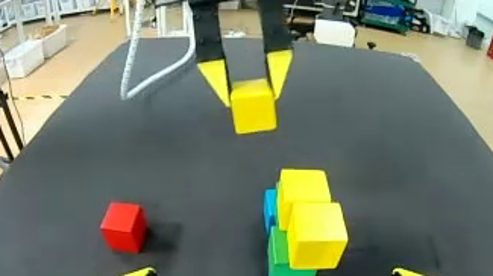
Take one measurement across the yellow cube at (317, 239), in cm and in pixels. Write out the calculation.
True size: about 4.0 cm
Endpoints: (317, 203), (317, 269)
Apparent size = 269 - 203 = 66 px
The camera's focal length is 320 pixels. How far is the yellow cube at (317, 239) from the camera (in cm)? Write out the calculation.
Depth = focal length * true size / apparent size = 320 * 4.0 / 66 = 19.4 cm
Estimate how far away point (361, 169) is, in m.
0.36
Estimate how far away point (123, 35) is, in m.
2.82
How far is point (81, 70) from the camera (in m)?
2.19
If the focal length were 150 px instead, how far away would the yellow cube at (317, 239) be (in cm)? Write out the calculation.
Depth = focal length * true size / apparent size = 150 * 4.0 / 66 = 9.1 cm
